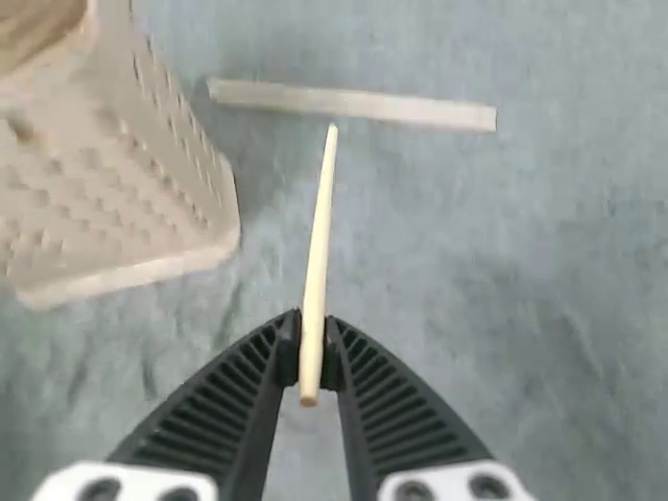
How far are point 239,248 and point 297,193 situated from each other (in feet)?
0.173

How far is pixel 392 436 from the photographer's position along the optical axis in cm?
8.8

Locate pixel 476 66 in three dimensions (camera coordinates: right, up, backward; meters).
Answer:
(0.103, 0.125, -0.332)

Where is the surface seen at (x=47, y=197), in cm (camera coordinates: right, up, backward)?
(-12.1, 2.1, -20.5)

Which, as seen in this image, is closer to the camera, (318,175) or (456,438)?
(456,438)

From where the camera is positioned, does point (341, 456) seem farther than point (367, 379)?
Yes

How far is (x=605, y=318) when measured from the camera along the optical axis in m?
0.253

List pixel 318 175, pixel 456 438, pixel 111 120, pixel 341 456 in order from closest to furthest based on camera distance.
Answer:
1. pixel 456 438
2. pixel 111 120
3. pixel 341 456
4. pixel 318 175

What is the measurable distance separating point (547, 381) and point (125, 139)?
0.229m

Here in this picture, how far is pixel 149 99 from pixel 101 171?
1.41 inches

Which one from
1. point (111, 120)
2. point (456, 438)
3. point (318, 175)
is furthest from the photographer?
point (318, 175)

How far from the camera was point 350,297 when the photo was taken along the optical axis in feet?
0.918

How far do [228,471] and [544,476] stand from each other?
203 millimetres

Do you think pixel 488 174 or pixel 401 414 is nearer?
pixel 401 414

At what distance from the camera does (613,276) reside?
26.2cm

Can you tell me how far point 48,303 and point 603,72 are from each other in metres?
0.390

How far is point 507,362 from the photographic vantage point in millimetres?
251

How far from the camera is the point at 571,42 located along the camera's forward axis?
12.88 inches

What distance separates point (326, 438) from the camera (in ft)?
0.820

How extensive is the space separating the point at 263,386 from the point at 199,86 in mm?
318

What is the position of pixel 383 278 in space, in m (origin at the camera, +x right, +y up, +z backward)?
(0.032, -0.019, -0.281)

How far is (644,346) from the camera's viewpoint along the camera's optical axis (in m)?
0.246

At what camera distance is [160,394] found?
276mm
